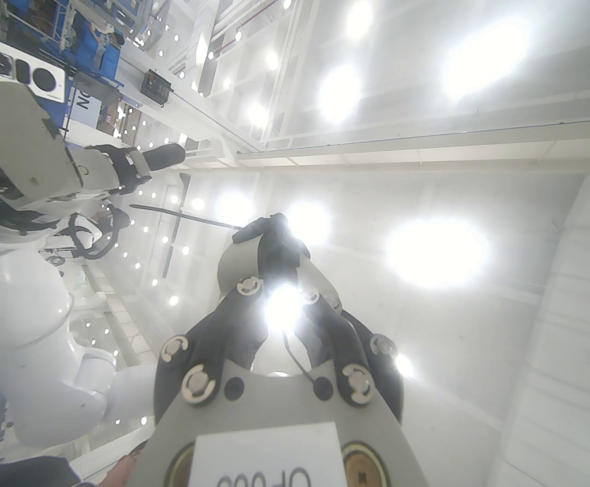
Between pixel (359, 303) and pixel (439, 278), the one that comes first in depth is pixel (439, 278).
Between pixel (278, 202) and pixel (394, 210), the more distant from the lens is pixel (278, 202).
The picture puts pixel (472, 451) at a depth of 4.3 m.
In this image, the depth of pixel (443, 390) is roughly 4.4 m.
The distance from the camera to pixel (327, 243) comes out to 5.3 m.
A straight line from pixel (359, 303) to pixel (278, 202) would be 3.3 m long.
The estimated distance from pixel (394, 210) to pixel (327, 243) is 1.7 m.
